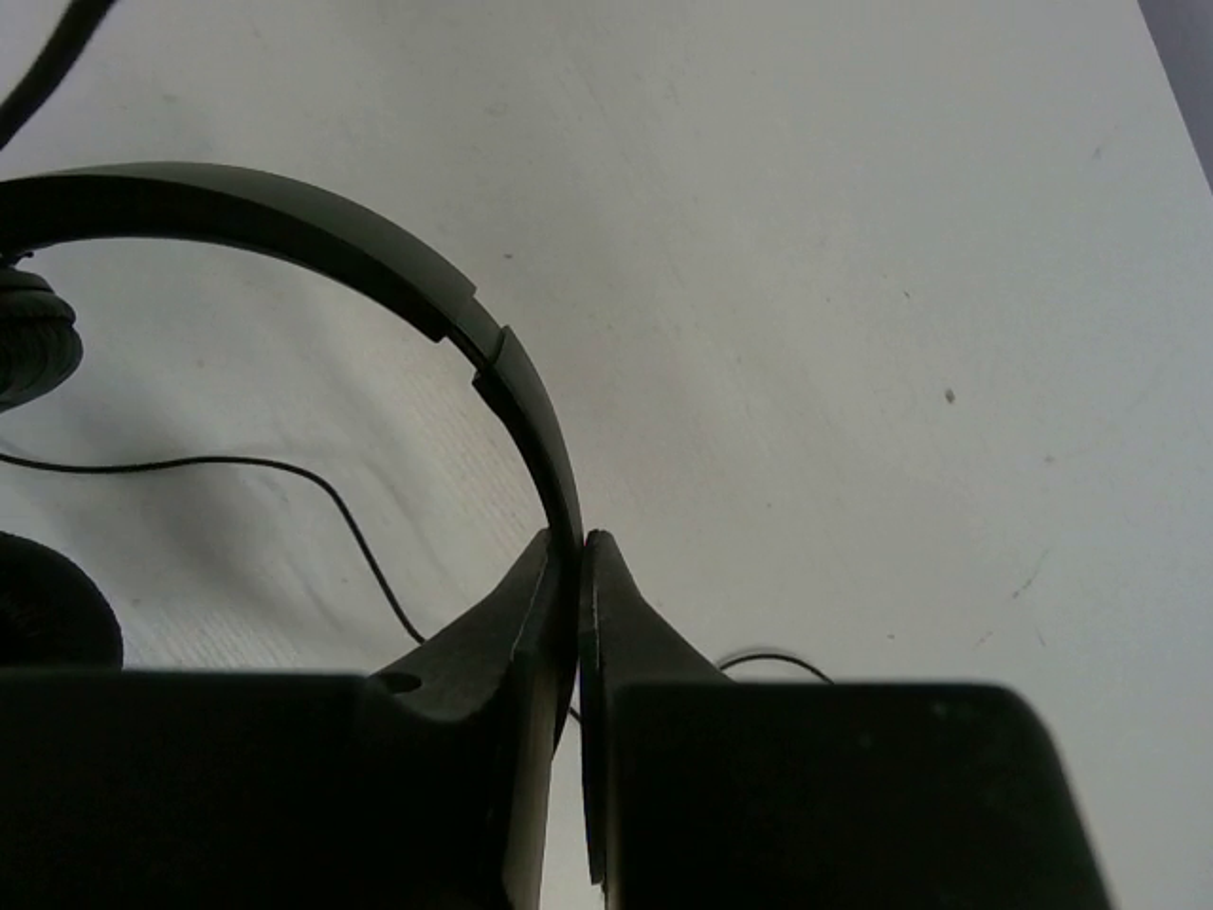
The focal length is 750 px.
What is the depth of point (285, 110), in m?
0.276
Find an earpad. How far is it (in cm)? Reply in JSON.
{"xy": [40, 342], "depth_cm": 12.8}
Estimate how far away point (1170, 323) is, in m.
0.414
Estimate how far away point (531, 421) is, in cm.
11.7
